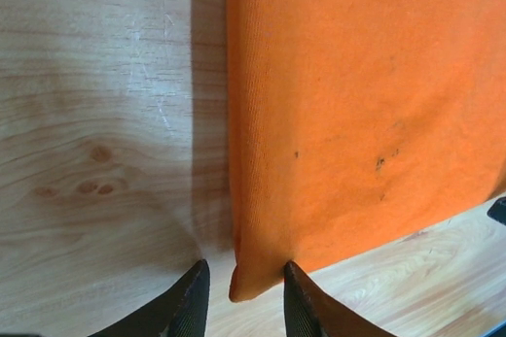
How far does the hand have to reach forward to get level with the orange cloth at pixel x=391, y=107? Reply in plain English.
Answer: The fingertips would come level with the orange cloth at pixel x=391, y=107 after a forward move of 0.044 m.
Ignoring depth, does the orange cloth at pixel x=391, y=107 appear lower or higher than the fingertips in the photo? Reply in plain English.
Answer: In the photo, the orange cloth at pixel x=391, y=107 appears higher than the fingertips.
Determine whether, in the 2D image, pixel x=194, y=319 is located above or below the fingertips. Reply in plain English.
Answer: Pixel x=194, y=319 appears below the fingertips in the 2D image.
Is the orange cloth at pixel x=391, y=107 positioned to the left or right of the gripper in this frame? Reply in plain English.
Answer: Relative to the gripper, the orange cloth at pixel x=391, y=107 is on the right.
